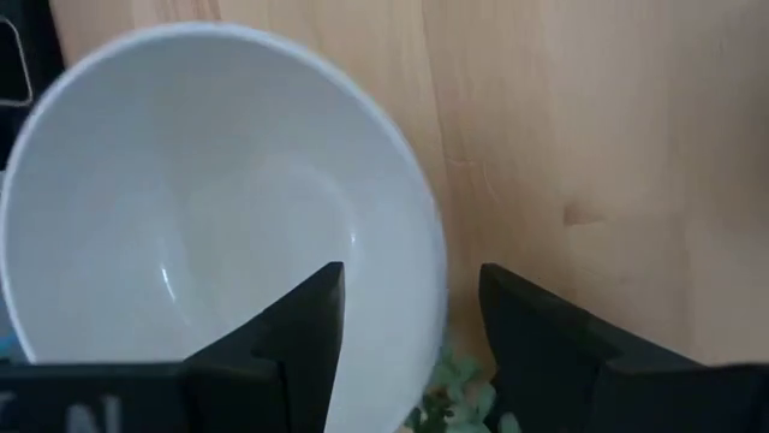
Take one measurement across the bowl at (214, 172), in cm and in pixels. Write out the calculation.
True size ≈ 15.1 cm
Opposite edges: (8, 164), (444, 266)
Size in pixels = sqrt((444 - 8)^2 + (266 - 164)^2) = 448 px
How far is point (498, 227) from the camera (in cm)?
19.9
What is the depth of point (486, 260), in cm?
20.1
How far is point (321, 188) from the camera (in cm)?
17.6
